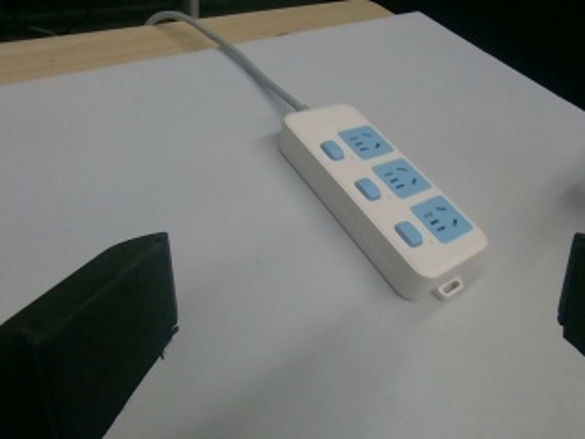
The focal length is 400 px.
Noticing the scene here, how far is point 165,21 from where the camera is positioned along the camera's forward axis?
0.46 meters

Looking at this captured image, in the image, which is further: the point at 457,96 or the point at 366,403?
the point at 457,96

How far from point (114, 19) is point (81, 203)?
1860mm

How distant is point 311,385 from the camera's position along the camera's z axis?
0.20 metres

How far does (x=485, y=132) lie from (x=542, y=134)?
0.08m

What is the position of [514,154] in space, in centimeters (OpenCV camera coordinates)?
(22.8, -6.7, 38.5)

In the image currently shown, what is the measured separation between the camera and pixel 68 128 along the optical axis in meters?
0.29

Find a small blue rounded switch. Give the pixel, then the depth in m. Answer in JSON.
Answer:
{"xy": [364, 189], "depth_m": 0.260}

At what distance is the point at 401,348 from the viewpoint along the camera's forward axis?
22.5 cm

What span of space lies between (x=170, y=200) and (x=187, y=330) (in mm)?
92

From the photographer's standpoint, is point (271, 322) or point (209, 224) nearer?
point (271, 322)

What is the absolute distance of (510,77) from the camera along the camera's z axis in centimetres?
50.4

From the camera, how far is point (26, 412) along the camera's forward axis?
0.06 meters

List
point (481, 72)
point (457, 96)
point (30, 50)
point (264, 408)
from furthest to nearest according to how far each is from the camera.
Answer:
1. point (481, 72)
2. point (457, 96)
3. point (30, 50)
4. point (264, 408)

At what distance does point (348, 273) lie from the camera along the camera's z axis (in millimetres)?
253

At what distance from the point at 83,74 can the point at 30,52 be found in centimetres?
8.4

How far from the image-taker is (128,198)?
0.26m

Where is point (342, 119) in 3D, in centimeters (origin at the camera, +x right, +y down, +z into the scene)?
(4.1, -7.9, 31.3)
